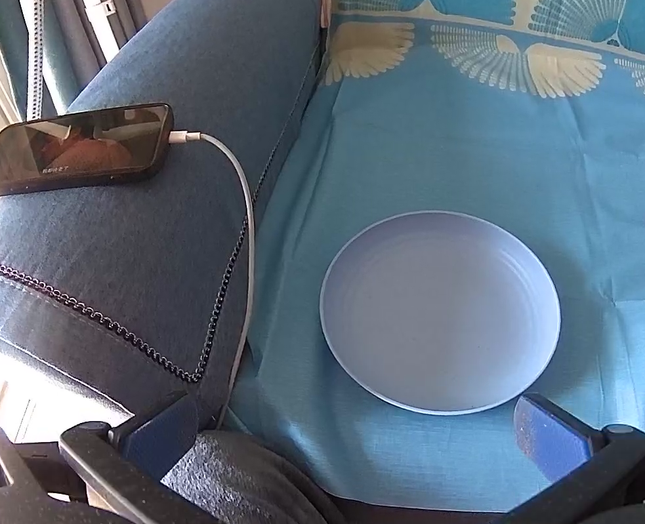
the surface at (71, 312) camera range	10.5 inches
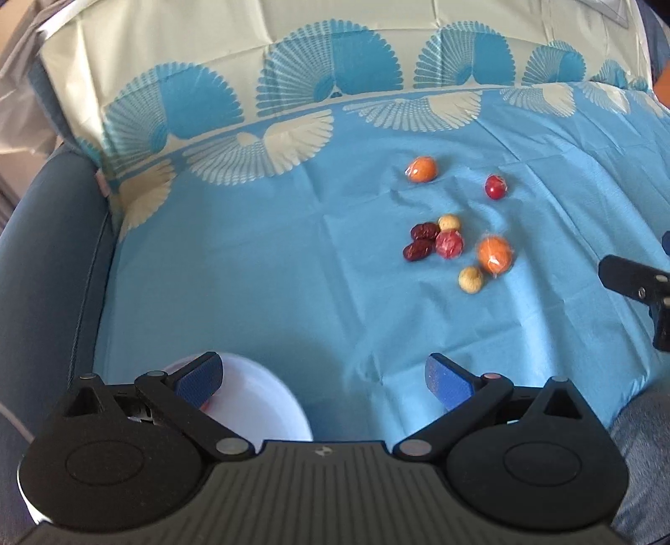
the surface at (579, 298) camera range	10.4 inches
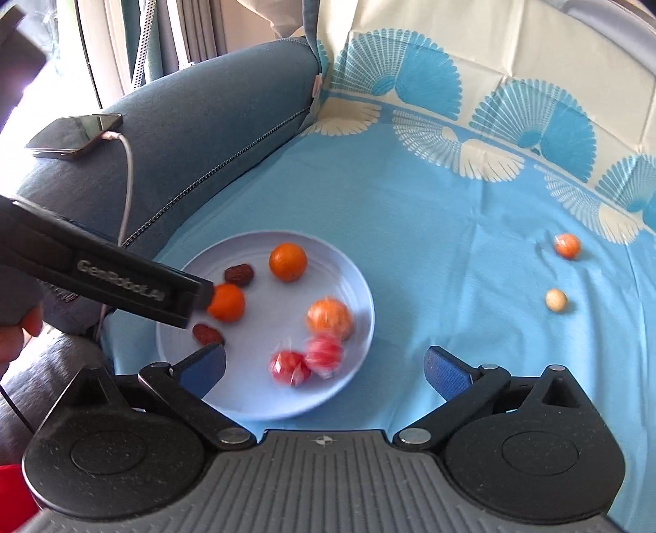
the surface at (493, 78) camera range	16.6 inches
